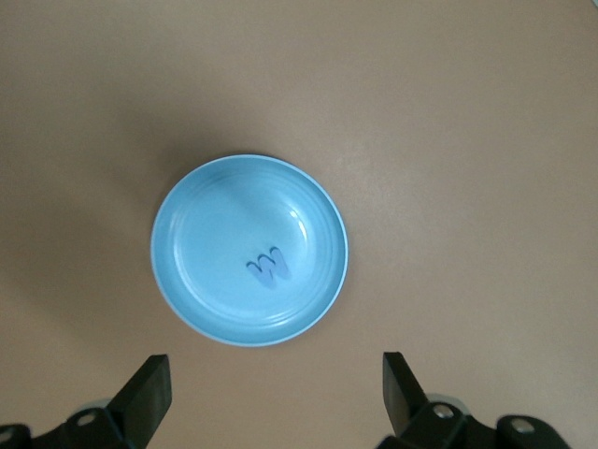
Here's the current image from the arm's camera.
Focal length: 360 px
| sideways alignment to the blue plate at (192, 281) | Left by 4.0in |
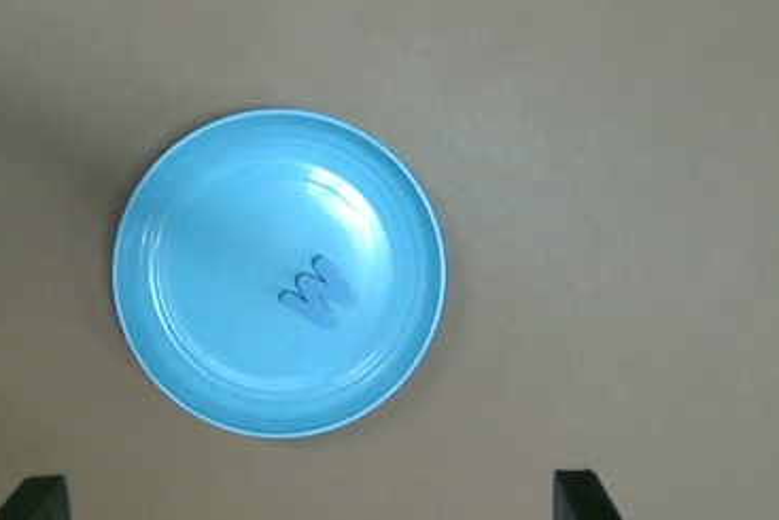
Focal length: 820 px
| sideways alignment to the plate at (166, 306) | Left by 4.3in |
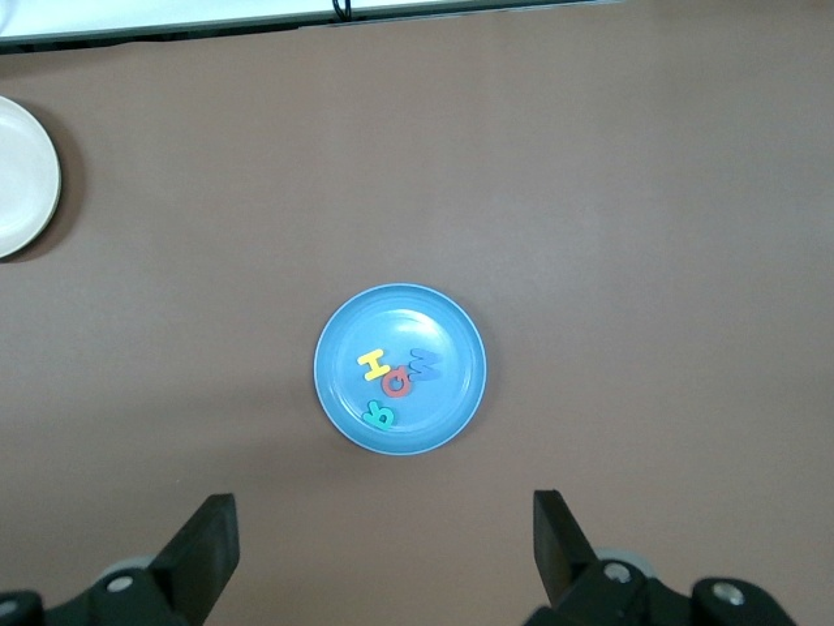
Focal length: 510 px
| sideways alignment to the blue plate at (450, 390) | Right by 2.0in |
